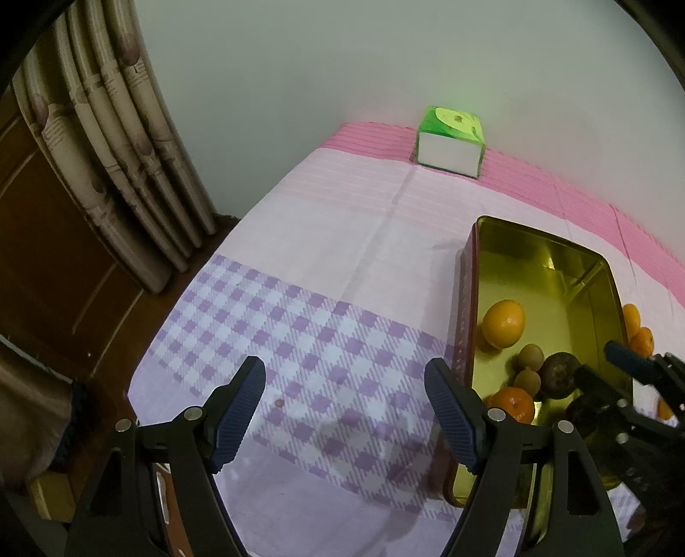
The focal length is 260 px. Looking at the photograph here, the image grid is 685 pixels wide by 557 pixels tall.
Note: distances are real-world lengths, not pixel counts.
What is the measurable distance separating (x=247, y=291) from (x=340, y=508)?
0.20 m

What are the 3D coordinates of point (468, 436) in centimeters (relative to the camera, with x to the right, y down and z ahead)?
(3.9, 4.5, 6.6)

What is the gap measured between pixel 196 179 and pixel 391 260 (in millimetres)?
912

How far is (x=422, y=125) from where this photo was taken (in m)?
0.30

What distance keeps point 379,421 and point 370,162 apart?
1.077 feet

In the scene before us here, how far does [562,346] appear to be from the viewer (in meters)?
0.18

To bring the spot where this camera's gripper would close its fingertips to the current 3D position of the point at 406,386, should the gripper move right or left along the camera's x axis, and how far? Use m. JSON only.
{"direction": "right", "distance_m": 0.047}

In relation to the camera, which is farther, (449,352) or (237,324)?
(237,324)

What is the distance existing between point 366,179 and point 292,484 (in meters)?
0.34

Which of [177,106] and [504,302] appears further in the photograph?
[177,106]

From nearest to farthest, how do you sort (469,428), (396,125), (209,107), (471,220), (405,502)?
(469,428), (405,502), (471,220), (396,125), (209,107)

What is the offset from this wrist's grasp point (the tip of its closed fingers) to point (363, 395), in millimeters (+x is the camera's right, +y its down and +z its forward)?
(15, 42, 51)

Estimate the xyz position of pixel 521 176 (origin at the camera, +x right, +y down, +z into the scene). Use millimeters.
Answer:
(283, -180, 319)

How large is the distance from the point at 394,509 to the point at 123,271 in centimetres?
118.7

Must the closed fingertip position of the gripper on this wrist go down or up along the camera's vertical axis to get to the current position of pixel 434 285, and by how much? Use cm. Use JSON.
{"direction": "up", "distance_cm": 3.9}

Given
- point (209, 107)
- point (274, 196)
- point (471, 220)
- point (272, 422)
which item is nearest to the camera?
point (272, 422)

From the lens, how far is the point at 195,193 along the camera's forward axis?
32.59 inches

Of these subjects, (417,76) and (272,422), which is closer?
(272,422)

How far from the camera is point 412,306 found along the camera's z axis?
0.708 feet

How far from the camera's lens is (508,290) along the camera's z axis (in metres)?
0.22

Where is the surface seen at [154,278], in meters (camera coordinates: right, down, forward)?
(-0.715, -0.042, 0.812)

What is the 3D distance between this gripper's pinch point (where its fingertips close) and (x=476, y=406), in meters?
0.07

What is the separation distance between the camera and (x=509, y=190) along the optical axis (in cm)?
30.2

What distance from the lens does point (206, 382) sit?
19.3 cm

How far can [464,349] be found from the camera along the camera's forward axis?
16.2 cm

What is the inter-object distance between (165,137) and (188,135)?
0.269 feet

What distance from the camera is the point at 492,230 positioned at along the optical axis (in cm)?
21.4
